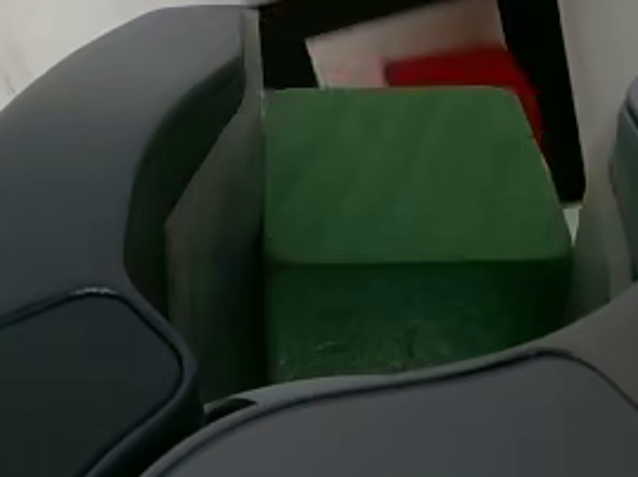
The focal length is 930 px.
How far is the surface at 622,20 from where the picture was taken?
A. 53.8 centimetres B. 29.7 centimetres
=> B.
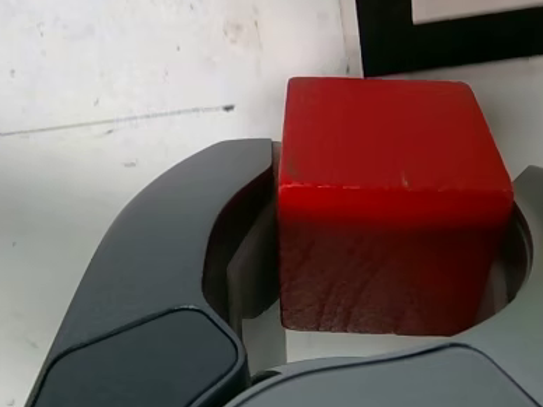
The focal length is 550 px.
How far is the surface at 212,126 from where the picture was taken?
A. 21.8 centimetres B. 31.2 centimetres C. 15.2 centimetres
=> A.
